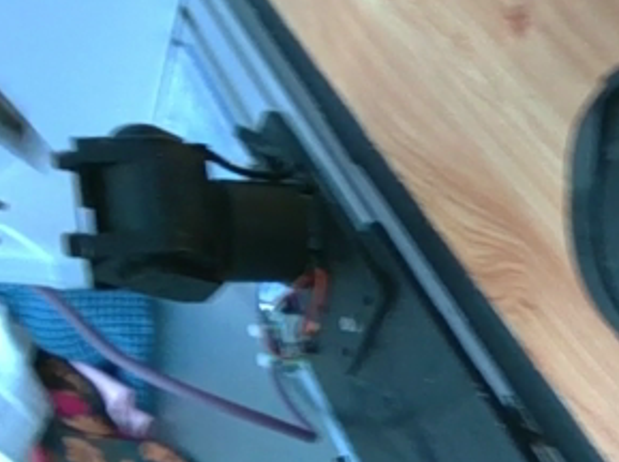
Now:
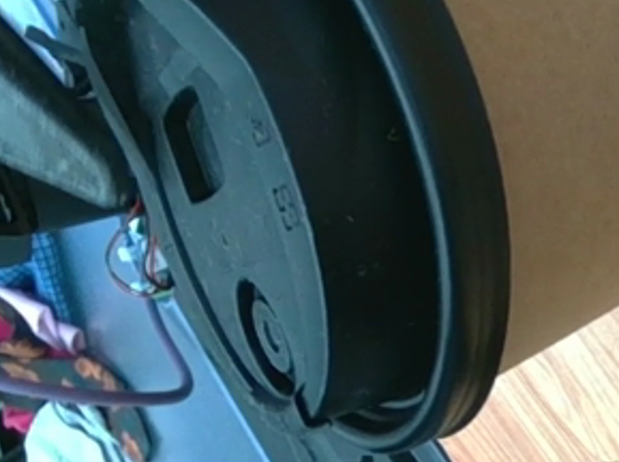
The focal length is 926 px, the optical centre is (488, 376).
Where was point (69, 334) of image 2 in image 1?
[141, 420]
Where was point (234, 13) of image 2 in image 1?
moved
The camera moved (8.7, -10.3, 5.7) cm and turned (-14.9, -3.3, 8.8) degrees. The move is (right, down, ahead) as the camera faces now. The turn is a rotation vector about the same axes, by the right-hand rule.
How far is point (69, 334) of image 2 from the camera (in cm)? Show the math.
Same point in image 1: (141, 420)
Lens distortion: small
With the camera's turn undone = (141, 420) rotated by (14.9, 3.3, -8.8) degrees = (188, 228)
Shift in x = 188 - 69 = 119 px
Pixels from centre = 188 - 488 = -300 px
Depth = (focal length * move right - pixels from centre * move ahead) / shift = (926 * 8.7 - (-300) * 5.7) / 119 = (8056.2 - (-1710)) / 119 = 9766.2 / 119 = 82.1 cm
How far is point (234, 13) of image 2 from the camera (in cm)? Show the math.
Same point in image 1: it moved, so can't triangulate
Depth by eye: about 10.3 cm
